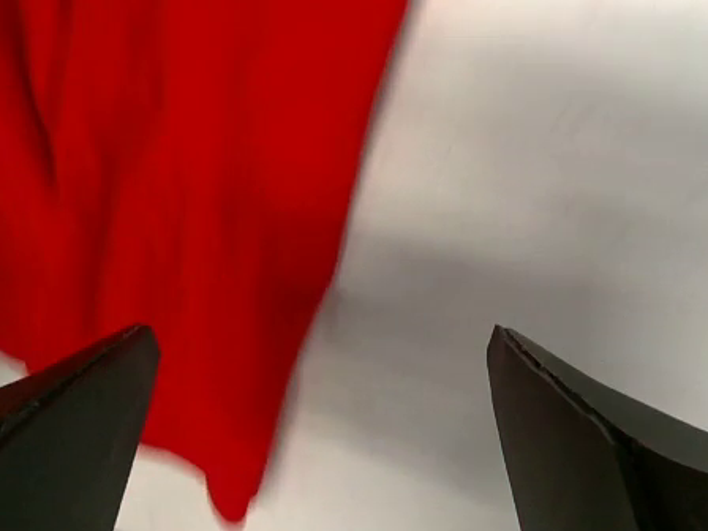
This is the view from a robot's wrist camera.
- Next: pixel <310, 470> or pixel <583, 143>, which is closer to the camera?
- pixel <583, 143>
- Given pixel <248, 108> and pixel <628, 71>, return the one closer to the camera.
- pixel <628, 71>
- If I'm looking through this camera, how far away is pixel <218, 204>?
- 0.204 m
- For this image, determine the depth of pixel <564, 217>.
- 0.183 m
